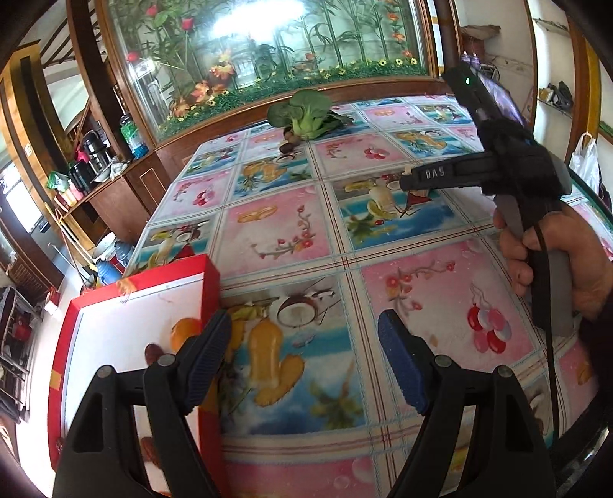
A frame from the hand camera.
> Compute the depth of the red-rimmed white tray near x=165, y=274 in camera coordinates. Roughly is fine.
203mm or so.
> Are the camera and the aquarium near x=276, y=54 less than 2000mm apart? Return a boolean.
True
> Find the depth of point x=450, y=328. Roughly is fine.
138mm or so.
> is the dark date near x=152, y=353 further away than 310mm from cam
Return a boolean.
False
